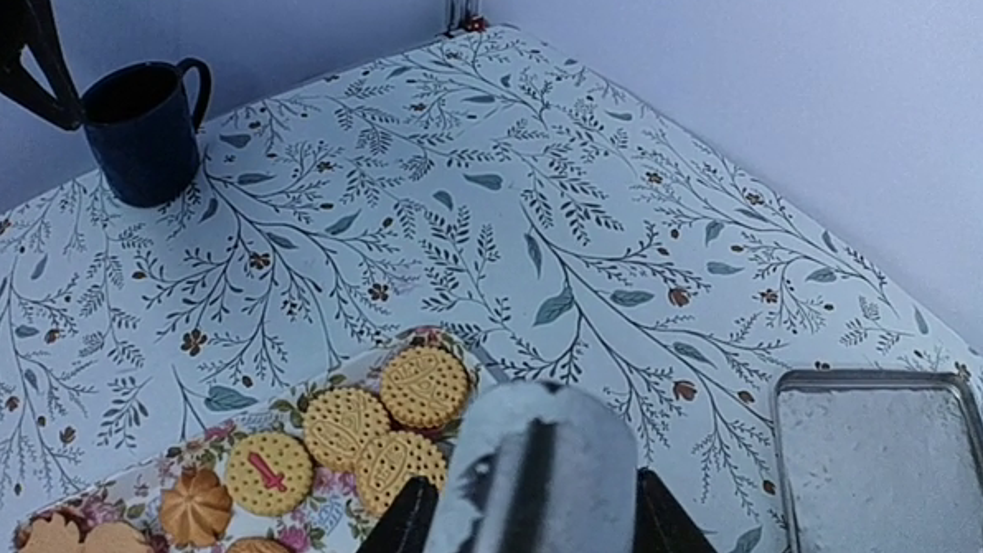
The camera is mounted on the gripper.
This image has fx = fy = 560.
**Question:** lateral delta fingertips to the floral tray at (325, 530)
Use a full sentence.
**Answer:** The sideways correction needed to align the end effector with the floral tray at (325, 530) is 9.8 centimeters left.

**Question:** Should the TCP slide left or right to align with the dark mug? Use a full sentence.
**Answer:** To line up with the dark mug, the gripper must shift left.

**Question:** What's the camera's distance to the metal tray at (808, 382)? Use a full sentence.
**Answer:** The metal tray at (808, 382) has a depth from the camera of 32.7 centimeters.

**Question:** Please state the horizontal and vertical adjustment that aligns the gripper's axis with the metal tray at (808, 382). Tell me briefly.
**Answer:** Move 18.9 centimeters right and 15.5 centimeters down.

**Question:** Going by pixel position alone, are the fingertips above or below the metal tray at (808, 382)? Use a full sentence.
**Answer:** The fingertips appear below the metal tray at (808, 382) in the picture.

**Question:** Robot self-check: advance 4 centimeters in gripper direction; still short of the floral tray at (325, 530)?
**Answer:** yep

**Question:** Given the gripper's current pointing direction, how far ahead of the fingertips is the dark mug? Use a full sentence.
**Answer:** Projected onto the approach axis, the distance from the fingertips to the dark mug comes to 26.4 centimeters.

